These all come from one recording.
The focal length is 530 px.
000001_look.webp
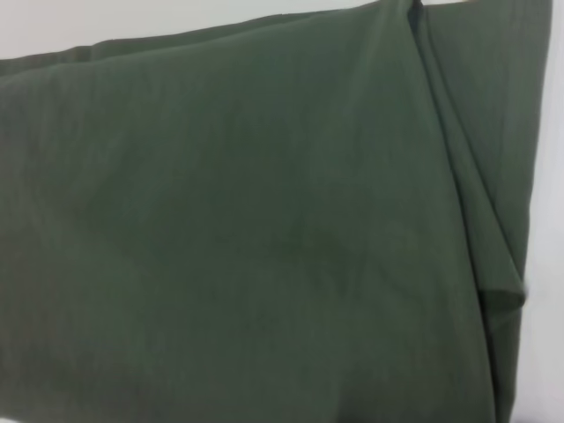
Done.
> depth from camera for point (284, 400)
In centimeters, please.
23.8 cm
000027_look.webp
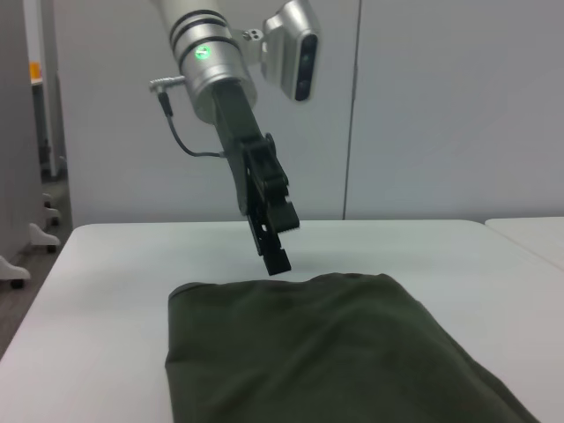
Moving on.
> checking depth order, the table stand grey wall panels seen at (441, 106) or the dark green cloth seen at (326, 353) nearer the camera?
the dark green cloth
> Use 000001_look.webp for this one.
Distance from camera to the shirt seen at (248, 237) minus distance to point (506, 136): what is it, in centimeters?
3.7 cm
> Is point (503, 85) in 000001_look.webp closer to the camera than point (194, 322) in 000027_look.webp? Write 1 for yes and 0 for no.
1
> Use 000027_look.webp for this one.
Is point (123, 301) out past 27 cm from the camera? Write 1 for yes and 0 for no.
1
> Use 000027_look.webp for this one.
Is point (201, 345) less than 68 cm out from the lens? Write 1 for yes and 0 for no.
1
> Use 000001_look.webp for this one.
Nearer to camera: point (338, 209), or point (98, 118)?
point (338, 209)
